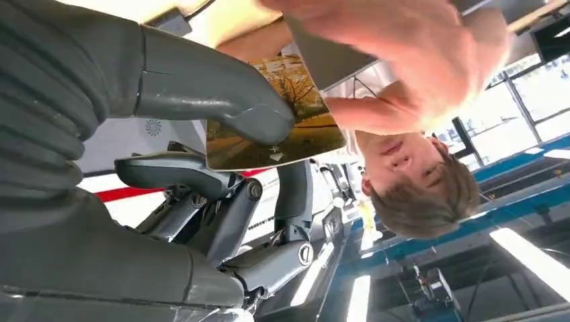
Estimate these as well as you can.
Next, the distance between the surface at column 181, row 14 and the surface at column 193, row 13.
1.9 cm
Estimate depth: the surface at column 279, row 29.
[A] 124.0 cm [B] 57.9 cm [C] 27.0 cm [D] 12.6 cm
B
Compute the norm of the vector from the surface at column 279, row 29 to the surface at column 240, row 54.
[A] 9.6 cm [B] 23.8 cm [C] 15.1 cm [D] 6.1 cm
A
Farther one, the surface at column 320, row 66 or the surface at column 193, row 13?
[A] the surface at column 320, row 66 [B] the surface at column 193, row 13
B
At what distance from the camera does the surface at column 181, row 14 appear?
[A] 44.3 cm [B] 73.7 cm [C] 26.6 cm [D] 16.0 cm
A
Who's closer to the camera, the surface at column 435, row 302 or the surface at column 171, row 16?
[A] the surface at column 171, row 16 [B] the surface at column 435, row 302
A
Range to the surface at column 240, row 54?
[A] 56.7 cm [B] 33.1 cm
A
